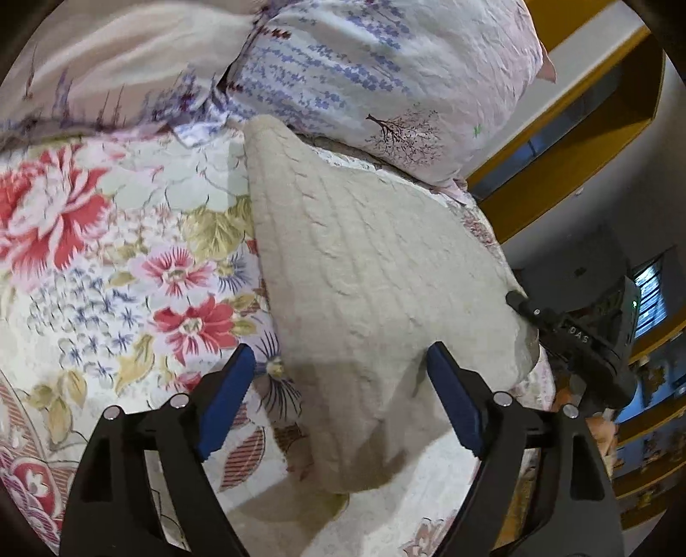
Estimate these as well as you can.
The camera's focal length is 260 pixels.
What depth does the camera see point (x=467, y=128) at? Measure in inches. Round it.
That's 12 in.
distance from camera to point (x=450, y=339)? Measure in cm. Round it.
Looks like 15 cm.
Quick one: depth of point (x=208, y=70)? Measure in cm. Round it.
14 cm, roughly.
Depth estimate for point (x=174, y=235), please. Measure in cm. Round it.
About 13 cm.
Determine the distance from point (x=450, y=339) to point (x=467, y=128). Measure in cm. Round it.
I'd say 30 cm.
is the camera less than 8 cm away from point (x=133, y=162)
no
